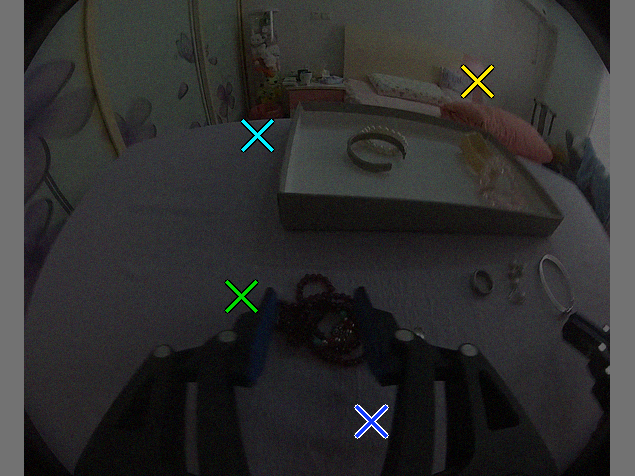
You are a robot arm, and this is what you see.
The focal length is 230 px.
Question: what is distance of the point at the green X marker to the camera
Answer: About 133 millimetres

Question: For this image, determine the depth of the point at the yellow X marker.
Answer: About 1399 millimetres

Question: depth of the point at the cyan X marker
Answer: About 270 millimetres

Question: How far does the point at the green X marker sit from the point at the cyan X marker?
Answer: About 224 millimetres

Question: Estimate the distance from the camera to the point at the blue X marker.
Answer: About 86 millimetres

